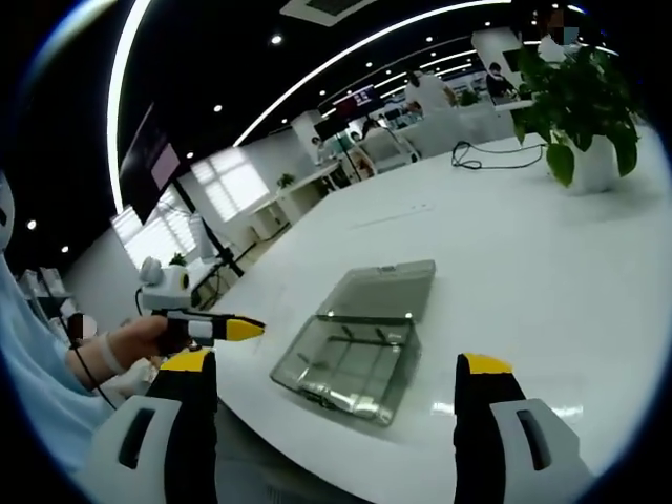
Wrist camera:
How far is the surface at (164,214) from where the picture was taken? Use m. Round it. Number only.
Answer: 3.6
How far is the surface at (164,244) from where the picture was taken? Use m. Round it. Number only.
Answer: 3.6
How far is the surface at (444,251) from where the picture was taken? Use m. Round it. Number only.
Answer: 0.4
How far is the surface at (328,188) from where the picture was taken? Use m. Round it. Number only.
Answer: 4.3
